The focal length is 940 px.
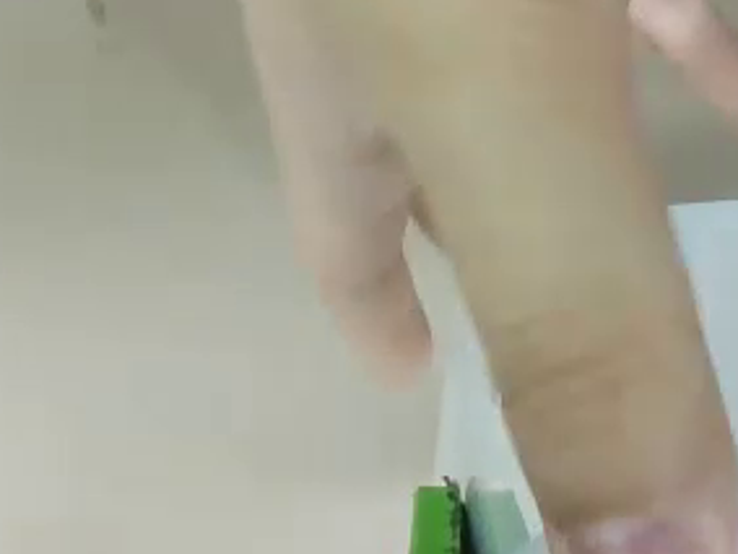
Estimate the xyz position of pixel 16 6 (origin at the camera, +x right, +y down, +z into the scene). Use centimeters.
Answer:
(-11.1, -8.5, 27.5)

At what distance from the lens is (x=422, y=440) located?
379mm

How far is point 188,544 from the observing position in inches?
15.84

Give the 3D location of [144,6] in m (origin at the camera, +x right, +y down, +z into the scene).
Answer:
(-0.070, -0.084, 0.279)

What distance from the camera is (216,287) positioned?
33.3 centimetres

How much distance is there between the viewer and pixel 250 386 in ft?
1.173

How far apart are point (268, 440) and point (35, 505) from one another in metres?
0.111

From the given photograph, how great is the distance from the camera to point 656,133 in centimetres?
31.5

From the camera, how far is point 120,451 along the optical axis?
371 millimetres

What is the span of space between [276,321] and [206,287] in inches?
1.15

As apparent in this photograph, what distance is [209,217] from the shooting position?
0.319 meters

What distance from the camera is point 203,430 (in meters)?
0.368

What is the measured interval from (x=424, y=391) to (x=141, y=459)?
119 mm

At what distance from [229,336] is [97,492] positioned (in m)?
0.101

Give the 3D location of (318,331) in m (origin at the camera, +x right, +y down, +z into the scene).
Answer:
(-0.019, 0.020, 0.347)

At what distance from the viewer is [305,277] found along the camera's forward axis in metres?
0.335
